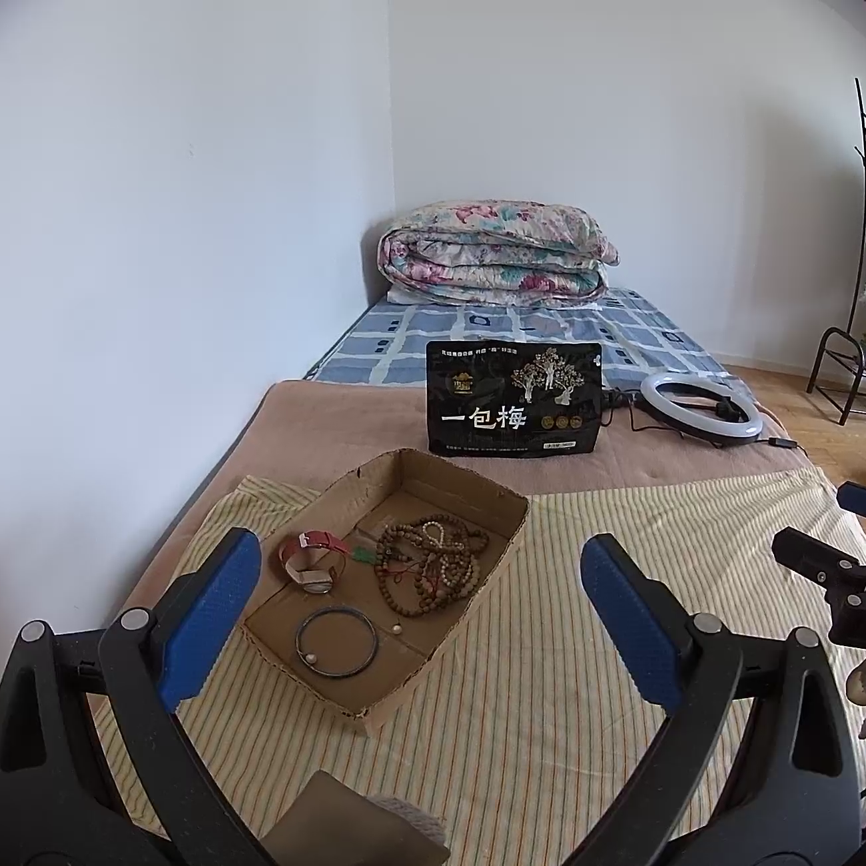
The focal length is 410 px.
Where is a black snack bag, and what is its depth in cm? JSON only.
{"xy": [513, 400], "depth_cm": 52.2}
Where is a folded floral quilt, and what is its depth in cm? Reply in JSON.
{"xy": [495, 257], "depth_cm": 115.0}
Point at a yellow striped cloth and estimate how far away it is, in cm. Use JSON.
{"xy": [548, 622], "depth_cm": 31.8}
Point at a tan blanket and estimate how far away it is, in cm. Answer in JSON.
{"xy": [336, 427], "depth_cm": 60.9}
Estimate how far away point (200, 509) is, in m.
0.449
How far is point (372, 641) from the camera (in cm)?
30.5
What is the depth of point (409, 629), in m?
0.317
